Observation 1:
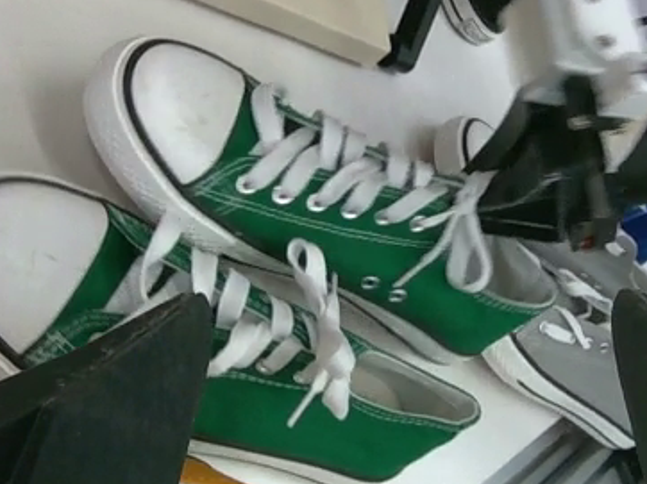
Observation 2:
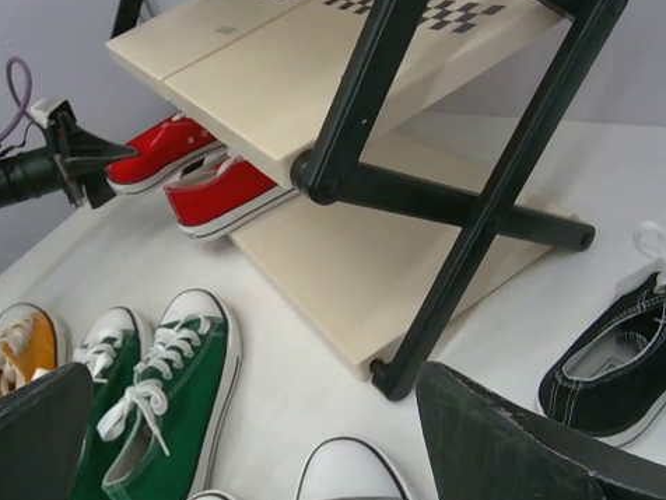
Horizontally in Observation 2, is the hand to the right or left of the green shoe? right
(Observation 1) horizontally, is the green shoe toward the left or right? left
